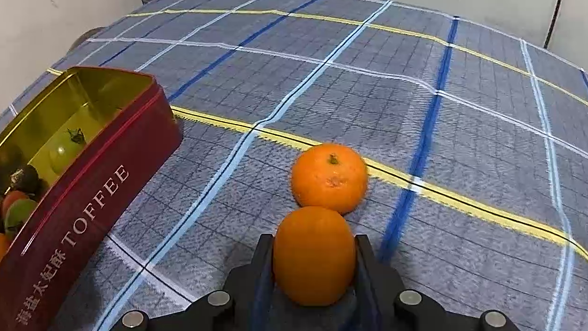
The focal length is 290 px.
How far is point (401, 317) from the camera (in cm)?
7.1
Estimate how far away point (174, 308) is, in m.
0.114
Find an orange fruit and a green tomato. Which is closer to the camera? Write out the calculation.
Orange fruit: pixel (313, 243), depth ≈ 9.8 cm
Green tomato: pixel (67, 145), depth ≈ 15.5 cm
Depths: 9.8 < 15.5
Closer: orange fruit
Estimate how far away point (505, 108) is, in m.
0.199
